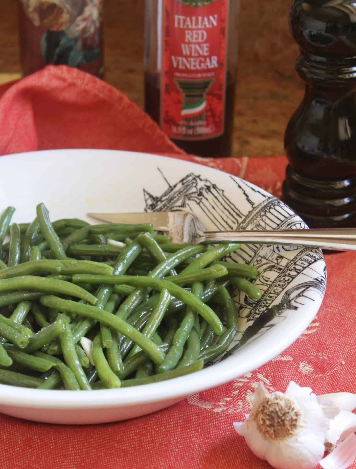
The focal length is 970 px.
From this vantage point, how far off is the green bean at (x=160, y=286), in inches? 23.7 inches
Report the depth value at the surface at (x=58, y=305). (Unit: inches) 23.1 inches
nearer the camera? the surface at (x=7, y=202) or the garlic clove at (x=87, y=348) The garlic clove at (x=87, y=348)
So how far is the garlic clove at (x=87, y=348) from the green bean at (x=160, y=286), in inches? 2.5 inches
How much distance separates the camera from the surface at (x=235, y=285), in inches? 25.3 inches
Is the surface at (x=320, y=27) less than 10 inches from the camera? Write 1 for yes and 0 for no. 0
